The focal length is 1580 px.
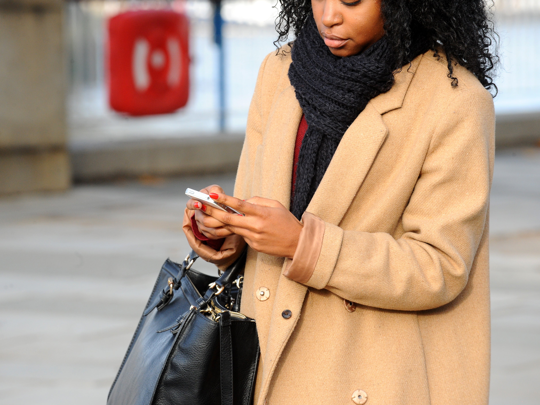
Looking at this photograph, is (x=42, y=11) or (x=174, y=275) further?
(x=42, y=11)

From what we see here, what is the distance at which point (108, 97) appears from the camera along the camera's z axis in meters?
18.0

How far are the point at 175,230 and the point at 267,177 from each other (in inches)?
360

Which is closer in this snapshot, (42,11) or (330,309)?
(330,309)

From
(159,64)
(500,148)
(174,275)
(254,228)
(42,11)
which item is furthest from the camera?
(500,148)

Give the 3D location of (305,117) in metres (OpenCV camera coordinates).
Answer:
(0.08, -0.20, 3.73)

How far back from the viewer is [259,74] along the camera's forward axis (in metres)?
4.23

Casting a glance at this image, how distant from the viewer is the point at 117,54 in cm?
1773

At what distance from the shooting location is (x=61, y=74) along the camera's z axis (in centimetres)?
1537

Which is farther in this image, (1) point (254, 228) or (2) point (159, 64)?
(2) point (159, 64)

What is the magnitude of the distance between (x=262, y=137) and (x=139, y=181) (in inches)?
517

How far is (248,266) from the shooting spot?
402 centimetres

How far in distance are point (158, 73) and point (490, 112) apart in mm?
14578

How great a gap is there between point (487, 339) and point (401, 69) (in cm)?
67

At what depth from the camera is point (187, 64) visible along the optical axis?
18.5 meters

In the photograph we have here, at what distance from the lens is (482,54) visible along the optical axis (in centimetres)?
366

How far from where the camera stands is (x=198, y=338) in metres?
3.58

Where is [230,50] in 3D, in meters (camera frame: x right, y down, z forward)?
(-0.49, -1.89, 19.61)

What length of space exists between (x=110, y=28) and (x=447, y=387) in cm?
1438

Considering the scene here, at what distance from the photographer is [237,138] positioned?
731 inches

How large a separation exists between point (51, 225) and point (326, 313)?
9.74 meters

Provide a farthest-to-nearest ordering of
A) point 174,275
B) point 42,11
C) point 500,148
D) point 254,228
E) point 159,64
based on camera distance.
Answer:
point 500,148 > point 159,64 > point 42,11 > point 174,275 > point 254,228

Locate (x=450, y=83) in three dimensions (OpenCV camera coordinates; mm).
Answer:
(397, -261, 3481)
